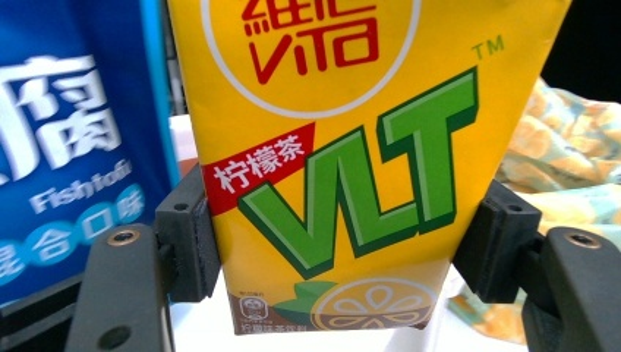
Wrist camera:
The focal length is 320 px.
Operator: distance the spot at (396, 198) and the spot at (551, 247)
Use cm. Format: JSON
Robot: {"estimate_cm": 3.3}
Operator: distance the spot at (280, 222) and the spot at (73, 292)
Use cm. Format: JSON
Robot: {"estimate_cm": 4.4}
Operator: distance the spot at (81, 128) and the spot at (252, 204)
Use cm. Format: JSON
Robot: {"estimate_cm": 8.5}
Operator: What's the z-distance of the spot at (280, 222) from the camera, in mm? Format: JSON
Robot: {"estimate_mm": 74}
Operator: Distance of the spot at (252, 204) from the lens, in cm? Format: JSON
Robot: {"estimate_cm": 7.2}
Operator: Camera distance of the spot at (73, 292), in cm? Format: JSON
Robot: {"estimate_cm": 6.4}
